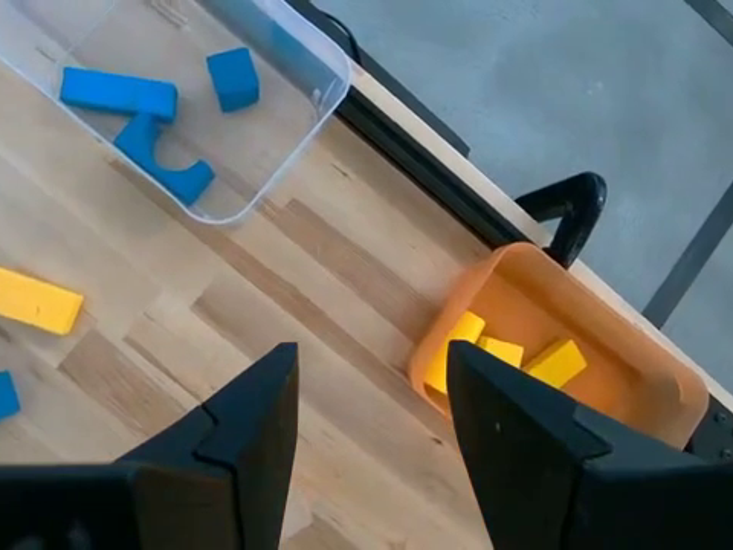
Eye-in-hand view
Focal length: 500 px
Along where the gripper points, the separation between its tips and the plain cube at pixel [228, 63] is 27.9 centimetres.
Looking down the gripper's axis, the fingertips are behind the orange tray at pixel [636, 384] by 25.3 centimetres.
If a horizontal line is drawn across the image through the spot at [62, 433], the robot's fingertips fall above it.
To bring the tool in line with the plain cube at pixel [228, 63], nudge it left.
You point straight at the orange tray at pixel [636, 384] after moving 23.9 centimetres to the right and 16.9 centimetres down.
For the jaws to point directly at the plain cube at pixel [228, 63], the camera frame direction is up.
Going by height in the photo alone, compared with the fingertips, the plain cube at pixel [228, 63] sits higher.
